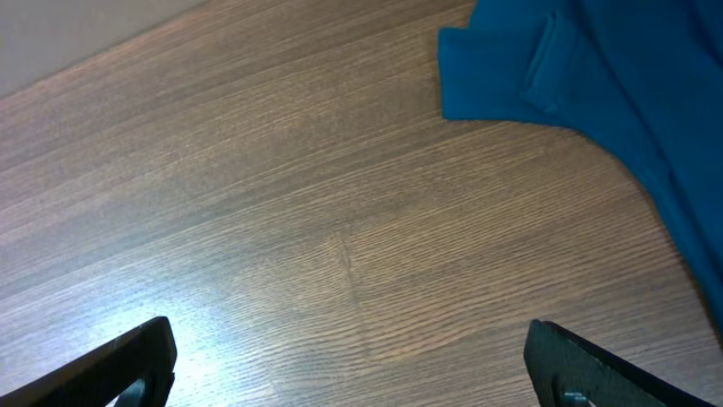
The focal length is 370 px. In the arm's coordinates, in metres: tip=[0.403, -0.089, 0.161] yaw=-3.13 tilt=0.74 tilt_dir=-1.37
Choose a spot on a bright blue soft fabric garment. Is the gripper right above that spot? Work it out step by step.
Bright blue soft fabric garment: pixel (599, 67)
Spot straight below the gripper: (399, 324)
Gap right in the image ≈ 0.154 m
Gap up in the image ≈ 0.182 m
Image right, in the arm's axes = (cos(yaw), sin(yaw)) = (cos(-3.13), sin(-3.13)) = (-1.000, -0.012)
Image up, in the arm's axes = (-sin(yaw), cos(yaw)) = (0.012, -1.000)
Move = gap right × image right + gap up × image up = 0.154 × (-1.000, -0.012) + 0.182 × (0.012, -1.000) = (-0.152, -0.184) m
Goal = tip + move = (0.403, -0.089) + (-0.152, -0.184) = (0.251, -0.273) m
Distance to move = √((-0.152)² + (-0.184)²) = 0.239 m
Lined up (within 0.02 m)? 0.239 ≥ 0.02, so no
